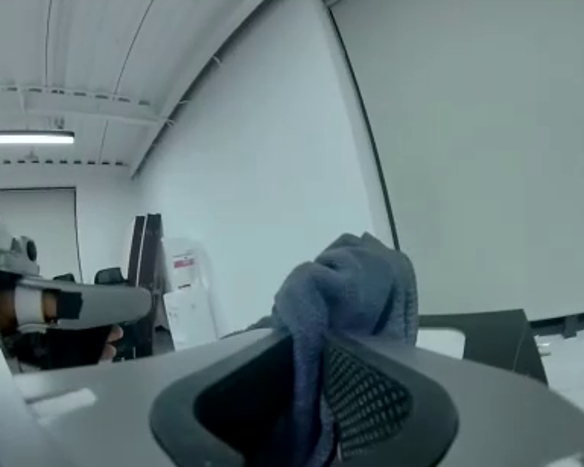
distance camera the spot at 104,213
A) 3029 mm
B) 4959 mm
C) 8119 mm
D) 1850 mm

A

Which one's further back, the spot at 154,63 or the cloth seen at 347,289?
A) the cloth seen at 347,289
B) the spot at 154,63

B

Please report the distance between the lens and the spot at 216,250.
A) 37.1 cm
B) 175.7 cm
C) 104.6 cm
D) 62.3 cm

B

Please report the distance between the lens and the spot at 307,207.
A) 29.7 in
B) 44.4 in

B

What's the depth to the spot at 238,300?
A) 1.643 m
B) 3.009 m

A

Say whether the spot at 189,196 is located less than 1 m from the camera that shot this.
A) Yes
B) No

B

